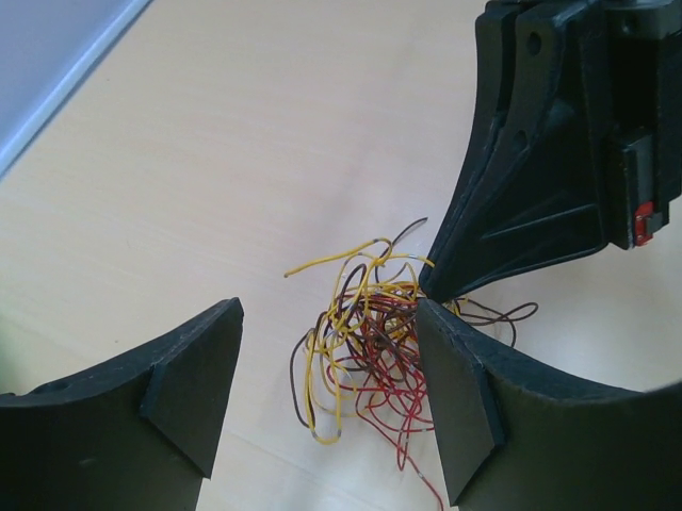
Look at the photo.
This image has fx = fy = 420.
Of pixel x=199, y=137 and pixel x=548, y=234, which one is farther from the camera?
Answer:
Pixel x=199, y=137, it's more distant.
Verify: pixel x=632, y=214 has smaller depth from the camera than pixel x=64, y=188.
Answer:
Yes
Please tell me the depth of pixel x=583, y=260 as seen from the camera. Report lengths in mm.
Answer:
I'd say 311 mm.
